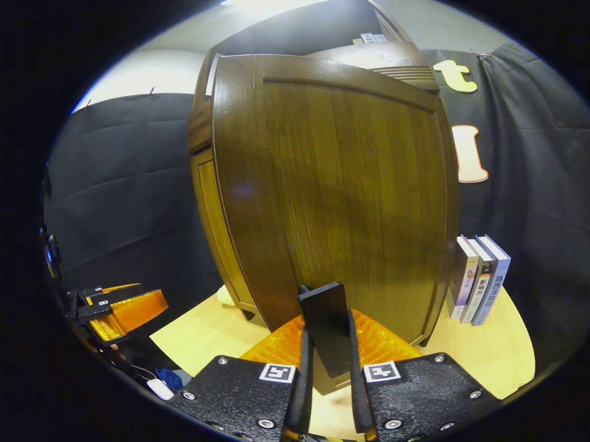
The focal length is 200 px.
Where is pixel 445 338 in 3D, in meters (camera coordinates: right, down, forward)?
(0.158, 0.151, 0.130)

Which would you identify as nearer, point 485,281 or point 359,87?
point 359,87

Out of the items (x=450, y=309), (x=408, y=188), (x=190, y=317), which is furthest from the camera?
(x=190, y=317)

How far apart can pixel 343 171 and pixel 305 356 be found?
0.098 m

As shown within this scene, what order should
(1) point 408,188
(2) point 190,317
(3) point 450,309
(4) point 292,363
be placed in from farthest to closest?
(2) point 190,317 > (3) point 450,309 > (1) point 408,188 > (4) point 292,363

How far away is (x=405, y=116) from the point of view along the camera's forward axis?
80 mm

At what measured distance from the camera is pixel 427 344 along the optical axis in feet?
0.442

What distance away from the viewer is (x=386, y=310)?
0.353 ft

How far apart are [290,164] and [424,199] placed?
7.7 cm

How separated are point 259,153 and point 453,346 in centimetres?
25.7

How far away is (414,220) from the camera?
3.79 inches

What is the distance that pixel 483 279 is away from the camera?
0.116m

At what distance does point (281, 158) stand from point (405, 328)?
0.522ft

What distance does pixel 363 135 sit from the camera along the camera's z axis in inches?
3.34

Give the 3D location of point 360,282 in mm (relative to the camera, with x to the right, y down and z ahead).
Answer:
(36, 40, 102)

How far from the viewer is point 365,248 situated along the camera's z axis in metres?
0.099

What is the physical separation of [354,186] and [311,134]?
36 mm

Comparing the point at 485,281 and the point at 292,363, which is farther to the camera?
the point at 485,281

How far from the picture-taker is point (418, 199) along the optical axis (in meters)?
0.093

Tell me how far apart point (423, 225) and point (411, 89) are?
9.6 cm

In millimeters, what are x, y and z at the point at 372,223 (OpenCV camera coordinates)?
(40, 2, 96)

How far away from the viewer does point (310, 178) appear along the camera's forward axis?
0.087 meters
